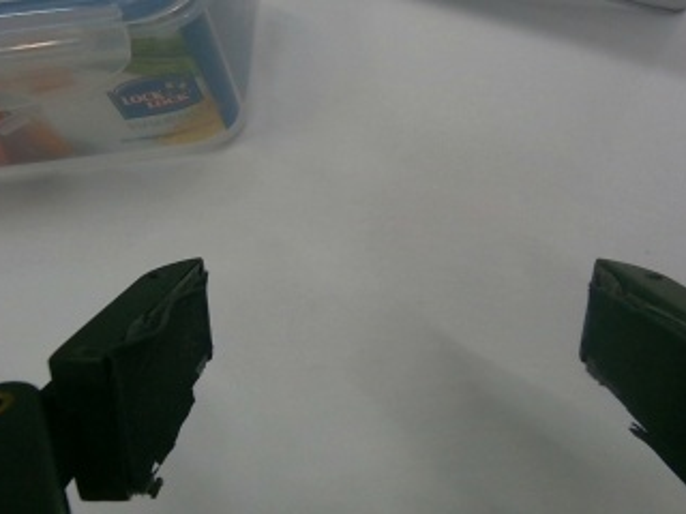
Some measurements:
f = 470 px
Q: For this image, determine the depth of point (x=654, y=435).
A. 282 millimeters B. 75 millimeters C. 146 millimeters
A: B
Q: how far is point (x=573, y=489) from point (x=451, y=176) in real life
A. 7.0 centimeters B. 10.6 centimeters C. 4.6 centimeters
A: B
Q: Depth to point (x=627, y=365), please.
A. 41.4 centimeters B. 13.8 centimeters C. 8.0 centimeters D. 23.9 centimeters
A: C
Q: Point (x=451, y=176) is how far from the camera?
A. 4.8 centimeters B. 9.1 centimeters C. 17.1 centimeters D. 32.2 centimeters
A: C
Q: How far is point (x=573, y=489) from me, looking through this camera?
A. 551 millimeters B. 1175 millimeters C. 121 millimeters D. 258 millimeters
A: C
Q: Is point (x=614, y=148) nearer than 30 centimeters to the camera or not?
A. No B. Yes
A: B
